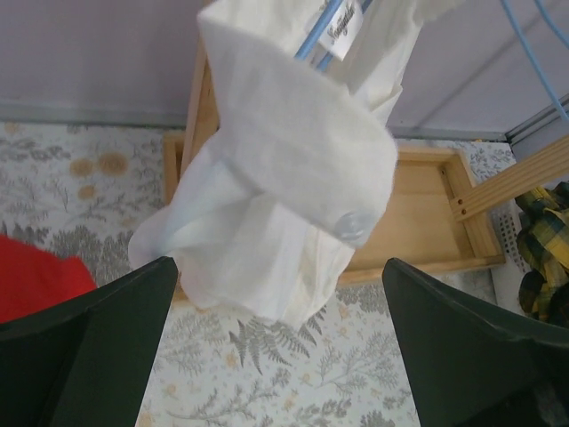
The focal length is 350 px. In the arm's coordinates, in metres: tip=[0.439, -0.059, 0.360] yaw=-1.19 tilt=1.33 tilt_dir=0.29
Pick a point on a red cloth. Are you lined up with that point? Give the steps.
Red cloth: pixel (38, 280)
Where the gripper would land if it went straight down: (191, 339)
Offset right in the image: about -0.179 m
Offset up in the image: about 0.052 m
Image right, in the arm's axes = (cos(yaw), sin(yaw)) = (cos(-1.19), sin(-1.19)) = (0.372, -0.928)
Image up, in the arm's axes = (-sin(yaw), cos(yaw)) = (0.928, 0.372)
Move = offset right * image right + offset up * image up = -0.179 * (0.372, -0.928) + 0.052 * (0.928, 0.372) = (-0.018, 0.185) m
Target = tip + move = (0.439, -0.059) + (-0.018, 0.185) = (0.421, 0.126) m
Distance to move = sqrt((-0.018)^2 + 0.185^2) = 0.186 m
Lined up (within 0.02 m)? 0.186 >= 0.02, so no
